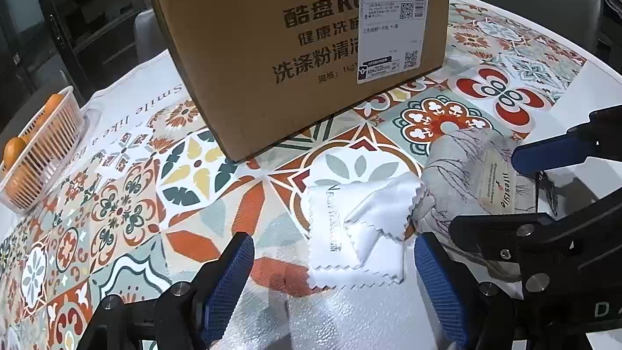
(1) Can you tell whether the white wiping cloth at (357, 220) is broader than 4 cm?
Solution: yes
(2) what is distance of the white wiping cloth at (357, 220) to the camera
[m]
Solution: 0.142 m
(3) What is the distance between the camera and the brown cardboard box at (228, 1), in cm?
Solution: 11.6 cm
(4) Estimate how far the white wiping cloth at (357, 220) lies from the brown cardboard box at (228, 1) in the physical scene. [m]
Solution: 0.138 m
